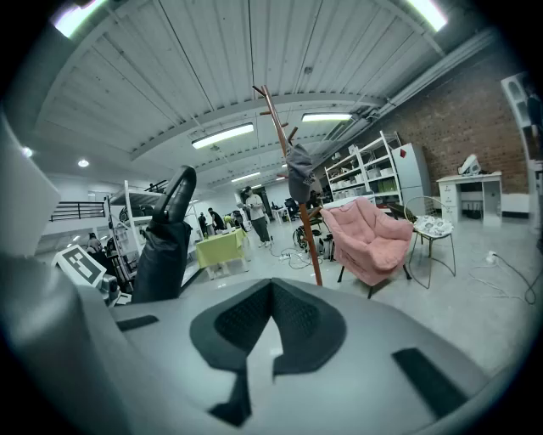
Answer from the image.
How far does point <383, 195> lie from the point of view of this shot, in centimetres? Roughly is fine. around 261 cm
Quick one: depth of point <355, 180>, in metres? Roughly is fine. around 3.18 m
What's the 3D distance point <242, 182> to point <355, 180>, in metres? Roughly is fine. around 3.71 m
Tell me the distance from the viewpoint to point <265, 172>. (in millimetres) around 4530 mm
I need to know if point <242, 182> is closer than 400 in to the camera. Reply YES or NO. YES
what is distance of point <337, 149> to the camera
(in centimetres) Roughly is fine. around 394 cm
